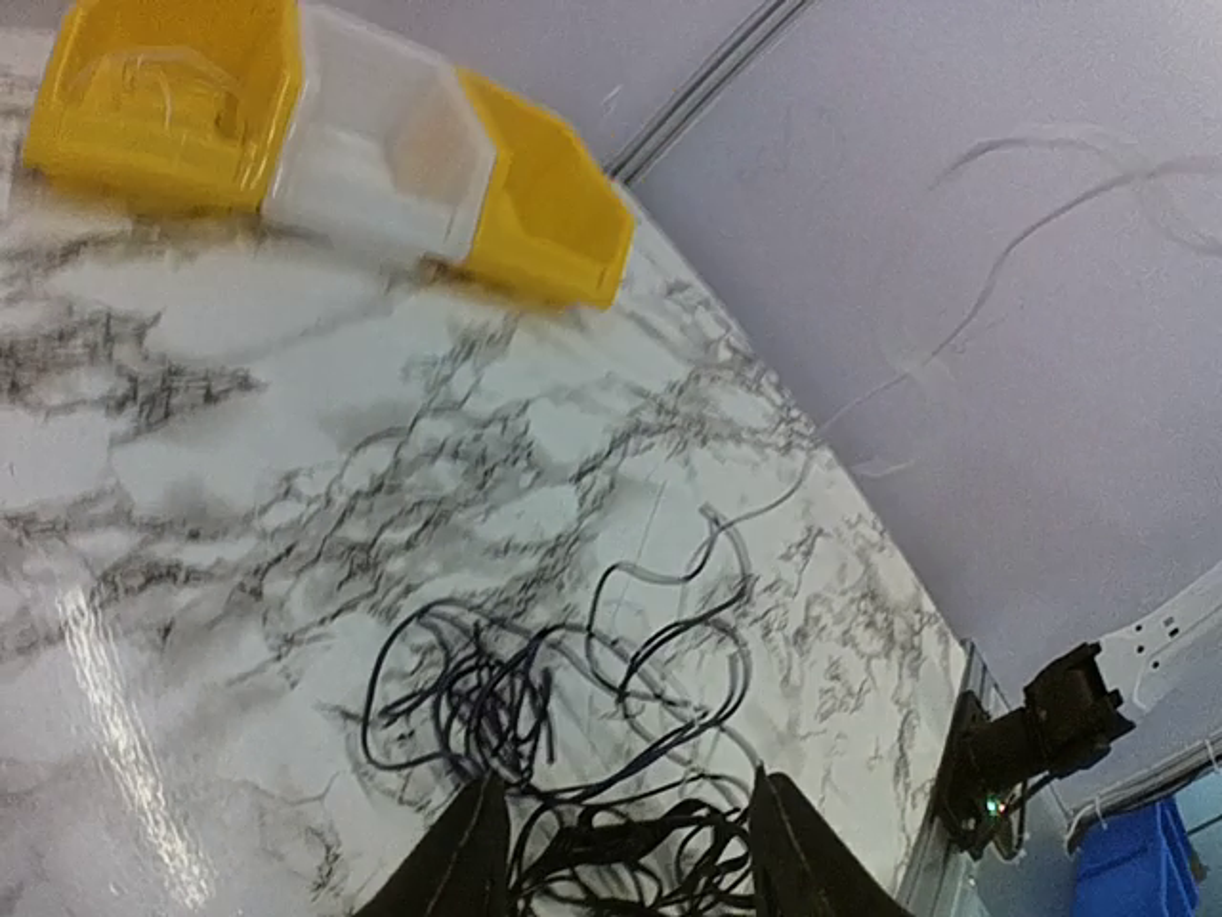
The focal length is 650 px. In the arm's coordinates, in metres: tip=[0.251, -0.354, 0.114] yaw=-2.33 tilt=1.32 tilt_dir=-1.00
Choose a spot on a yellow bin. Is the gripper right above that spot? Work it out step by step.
Yellow bin: at (167, 96)
Where the gripper would land: (364, 867)
Error right in the picture ~ -0.255 m
Error up in the picture ~ 0.329 m
Picture right, in the arm's axes = (cos(yaw), sin(yaw)) = (cos(-2.33), sin(-2.33)) = (-0.688, -0.725)
Picture up, in the arm's axes = (-sin(yaw), cos(yaw)) = (0.725, -0.688)
Move = error right * picture right + error up * picture up = -0.255 * (-0.688, -0.725) + 0.329 * (0.725, -0.688) = (0.414, -0.041) m
Goal = tip + move = (0.251, -0.354) + (0.414, -0.041) = (0.665, -0.395) m
Length of the move = sqrt(0.414**2 + (-0.041)**2) = 0.416 m
Lined up (within 0.02 m)? 0.416 >= 0.02, so no
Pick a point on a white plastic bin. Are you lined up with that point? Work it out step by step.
White plastic bin: at (388, 157)
Where the gripper would land: (364, 867)
Error right in the picture ~ -0.113 m, after correcting for the viewing angle (in raw pixels, the point is right of the landing spot)
Error up in the picture ~ 0.414 m
Picture right, in the arm's axes = (cos(yaw), sin(yaw)) = (cos(-2.33), sin(-2.33)) = (-0.688, -0.725)
Picture up, in the arm's axes = (-sin(yaw), cos(yaw)) = (0.725, -0.688)
Move = error right * picture right + error up * picture up = -0.113 * (-0.688, -0.725) + 0.414 * (0.725, -0.688) = (0.378, -0.203) m
Goal = tip + move = (0.251, -0.354) + (0.378, -0.203) = (0.629, -0.557) m
Length of the move = sqrt(0.378**2 + (-0.203)**2) = 0.429 m
Lined up (within 0.02 m)? 0.429 >= 0.02, so no
